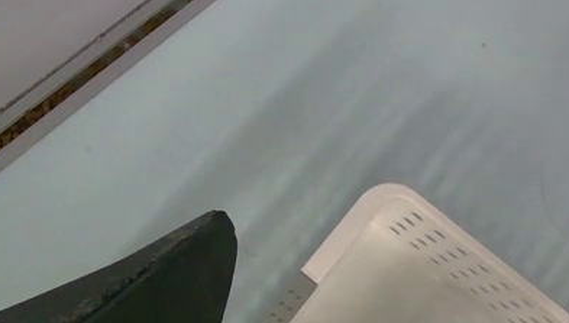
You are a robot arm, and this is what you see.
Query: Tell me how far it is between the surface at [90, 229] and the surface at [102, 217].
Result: 0.009m
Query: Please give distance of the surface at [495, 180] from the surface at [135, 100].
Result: 0.231m
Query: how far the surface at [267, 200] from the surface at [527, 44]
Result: 0.214m
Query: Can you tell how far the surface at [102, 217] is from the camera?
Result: 0.381m
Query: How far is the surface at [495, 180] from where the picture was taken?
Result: 0.397m
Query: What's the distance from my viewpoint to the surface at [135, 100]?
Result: 0.398m
